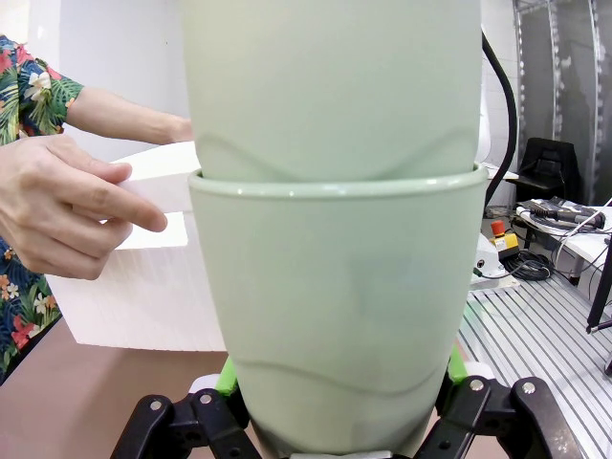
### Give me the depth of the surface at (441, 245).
I'd say 6.6 cm.

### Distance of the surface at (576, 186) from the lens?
215.4 cm, roughly.

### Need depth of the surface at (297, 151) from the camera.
6.0 cm, roughly.

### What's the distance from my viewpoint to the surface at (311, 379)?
7.7 cm, roughly.

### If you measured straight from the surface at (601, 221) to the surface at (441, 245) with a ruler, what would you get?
roughly 116.0 cm

